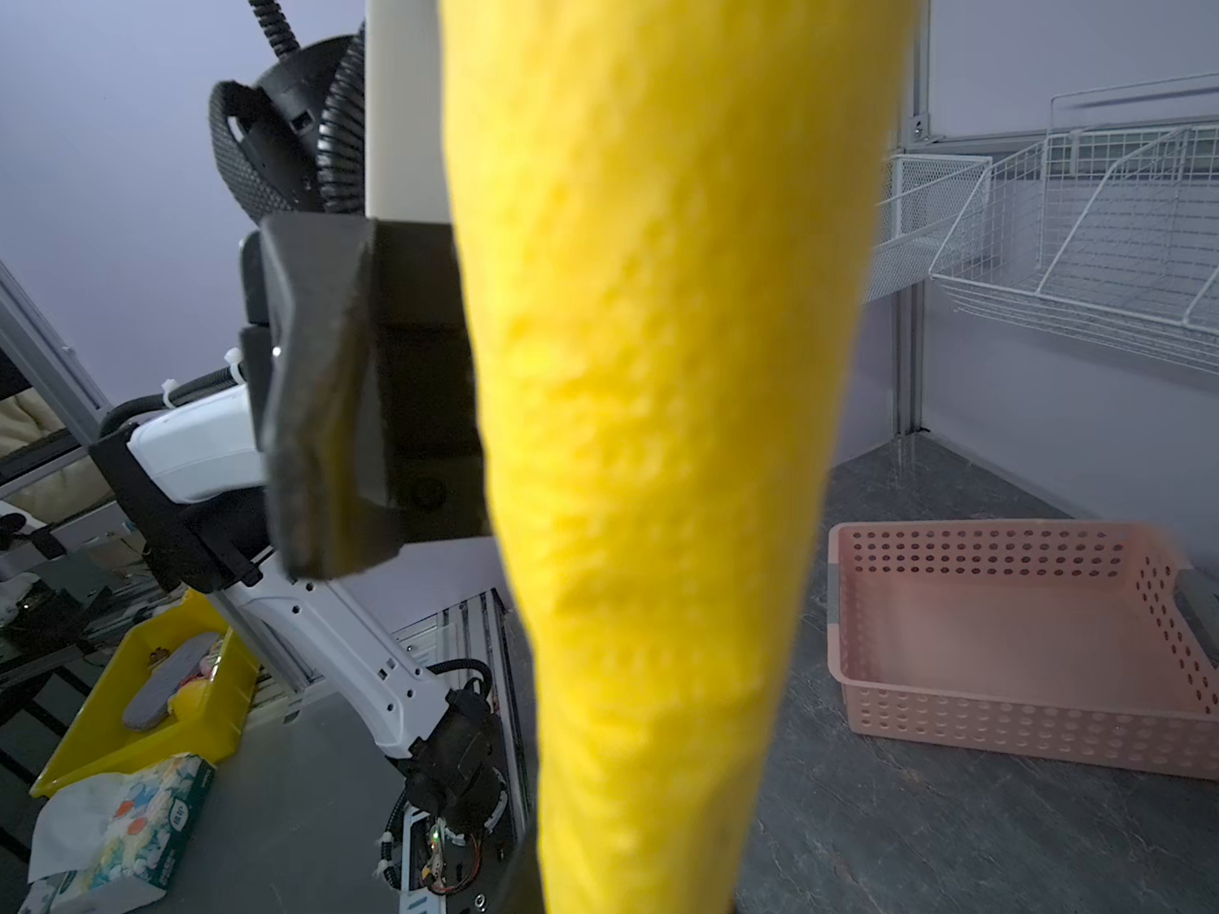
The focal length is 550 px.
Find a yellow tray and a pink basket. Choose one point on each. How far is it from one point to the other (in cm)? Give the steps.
Yellow tray: at (93, 730), depth ≈ 73.5 cm
Pink basket: at (1011, 636), depth ≈ 56.0 cm
Difference across the image ≈ 111.7 cm
Depth difference = 73.5 - 56.0 = 17.5 cm
Straight-line distance = sqrt(difference across the image^2 + depth difference^2) = sqrt(111.7^2 + 17.5^2) = 113.1 cm
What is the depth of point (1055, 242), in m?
0.593
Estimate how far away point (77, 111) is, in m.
0.510
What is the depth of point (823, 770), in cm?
51.1
